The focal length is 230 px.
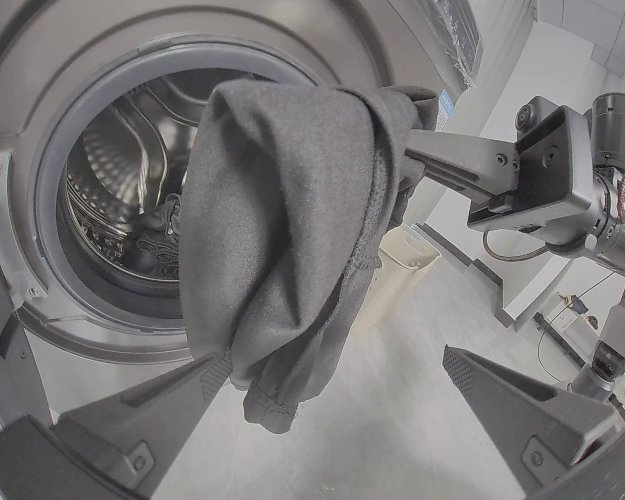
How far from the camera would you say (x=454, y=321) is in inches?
45.03

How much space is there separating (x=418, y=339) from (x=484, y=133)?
2.21m

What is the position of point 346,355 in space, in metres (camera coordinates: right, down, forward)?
(0.109, 0.359, 0.715)

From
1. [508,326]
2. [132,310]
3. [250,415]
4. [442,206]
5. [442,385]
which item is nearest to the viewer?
[250,415]

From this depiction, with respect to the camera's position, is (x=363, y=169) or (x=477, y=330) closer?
(x=363, y=169)

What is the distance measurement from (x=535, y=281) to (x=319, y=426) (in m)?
1.64

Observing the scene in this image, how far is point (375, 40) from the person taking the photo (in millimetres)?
148

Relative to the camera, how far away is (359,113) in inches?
2.53

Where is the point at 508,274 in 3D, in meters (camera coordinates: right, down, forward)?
(1.971, 0.276, 1.775)

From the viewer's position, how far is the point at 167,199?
0.37 meters

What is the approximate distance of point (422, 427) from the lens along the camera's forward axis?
56.1cm

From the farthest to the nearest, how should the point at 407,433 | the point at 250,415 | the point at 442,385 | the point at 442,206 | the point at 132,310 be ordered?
the point at 442,206 > the point at 442,385 > the point at 407,433 > the point at 132,310 > the point at 250,415

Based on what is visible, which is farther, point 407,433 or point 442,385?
point 442,385

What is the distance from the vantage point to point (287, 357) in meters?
0.11

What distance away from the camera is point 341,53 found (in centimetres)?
15.2

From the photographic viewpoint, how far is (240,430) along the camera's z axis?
1.397 ft

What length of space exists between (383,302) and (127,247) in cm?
71.1

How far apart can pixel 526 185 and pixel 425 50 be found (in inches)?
8.27

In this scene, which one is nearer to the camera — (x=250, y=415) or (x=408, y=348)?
(x=250, y=415)

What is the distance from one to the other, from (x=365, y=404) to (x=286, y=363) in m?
0.65

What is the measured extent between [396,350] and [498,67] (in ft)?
7.61

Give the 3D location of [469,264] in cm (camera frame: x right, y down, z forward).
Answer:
(169.1, 17.5, 209.0)

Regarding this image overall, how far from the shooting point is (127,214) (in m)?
0.36
